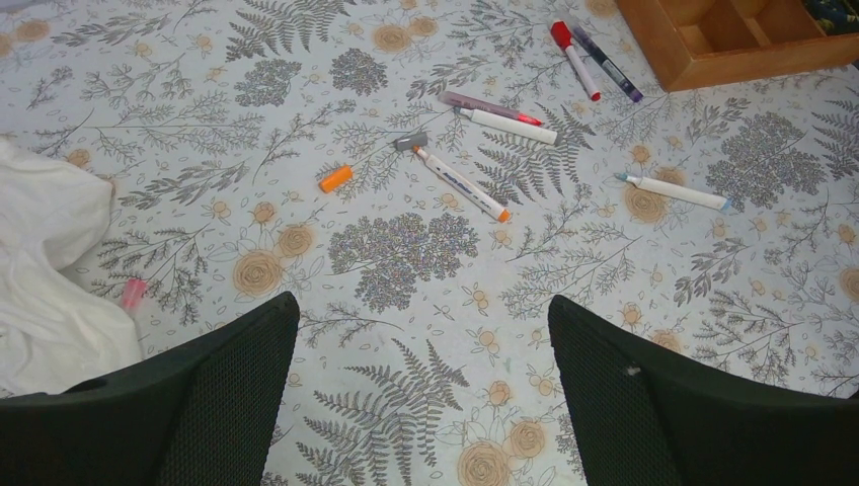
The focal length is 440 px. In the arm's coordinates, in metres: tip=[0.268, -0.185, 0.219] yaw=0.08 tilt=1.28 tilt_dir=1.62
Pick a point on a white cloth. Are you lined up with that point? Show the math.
White cloth: at (67, 333)
Spot straight below the gripper: (401, 376)
Offset right in the picture ~ -0.231 m
Offset up in the picture ~ 0.020 m
Picture right, in the arm's axes = (cos(yaw), sin(yaw)) = (cos(0.08), sin(0.08)) = (0.997, 0.080)
Picture up, in the arm's axes = (-sin(yaw), cos(yaw)) = (-0.080, 0.997)
Move = offset right * picture right + offset up * picture up = -0.231 * (0.997, 0.080) + 0.020 * (-0.080, 0.997) = (-0.232, 0.001) m
Target = tip + move = (0.268, -0.185) + (-0.232, 0.001) = (0.036, -0.184) m
Distance to move = sqrt((-0.232)**2 + 0.001**2) = 0.232 m
Lined up (within 0.02 m)? 0.232 >= 0.02, so no
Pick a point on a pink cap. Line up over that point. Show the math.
Pink cap: at (135, 288)
Spot straight below the gripper: (401, 376)
Offset right in the picture ~ -0.215 m
Offset up in the picture ~ 0.063 m
Picture right, in the arm's axes = (cos(yaw), sin(yaw)) = (cos(0.08), sin(0.08)) = (0.997, 0.080)
Picture up, in the arm's axes = (-sin(yaw), cos(yaw)) = (-0.080, 0.997)
Move = offset right * picture right + offset up * picture up = -0.215 * (0.997, 0.080) + 0.063 * (-0.080, 0.997) = (-0.219, 0.046) m
Target = tip + move = (0.268, -0.185) + (-0.219, 0.046) = (0.049, -0.139) m
Distance to move = sqrt((-0.219)**2 + 0.046**2) = 0.224 m
Lined up before moving (within 0.02 m)? 0.224 >= 0.02, so no
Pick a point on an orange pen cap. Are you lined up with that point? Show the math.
Orange pen cap: at (341, 174)
Spot straight below the gripper: (401, 376)
Offset right in the picture ~ -0.059 m
Offset up in the picture ~ 0.173 m
Picture right, in the arm's axes = (cos(yaw), sin(yaw)) = (cos(0.08), sin(0.08)) = (0.997, 0.080)
Picture up, in the arm's axes = (-sin(yaw), cos(yaw)) = (-0.080, 0.997)
Move = offset right * picture right + offset up * picture up = -0.059 * (0.997, 0.080) + 0.173 * (-0.080, 0.997) = (-0.073, 0.168) m
Target = tip + move = (0.268, -0.185) + (-0.073, 0.168) = (0.195, -0.017) m
Distance to move = sqrt((-0.073)**2 + 0.168**2) = 0.183 m
Lined up (within 0.02 m)? 0.183 >= 0.02, so no
